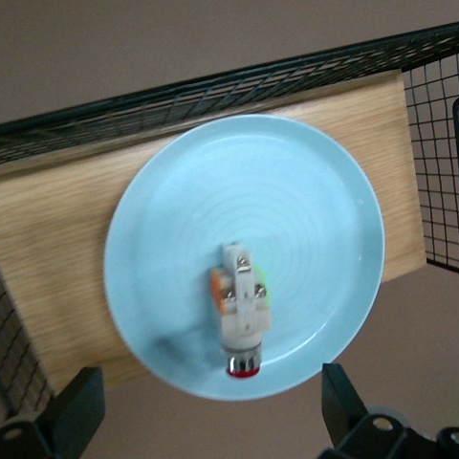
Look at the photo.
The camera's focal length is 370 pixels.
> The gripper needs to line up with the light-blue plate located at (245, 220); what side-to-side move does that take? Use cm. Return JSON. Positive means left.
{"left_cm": -1.5}
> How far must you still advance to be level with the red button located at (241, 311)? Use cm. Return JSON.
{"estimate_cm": 5.8}
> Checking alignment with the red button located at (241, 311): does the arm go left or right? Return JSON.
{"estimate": "right"}
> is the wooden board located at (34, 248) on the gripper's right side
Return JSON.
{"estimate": false}
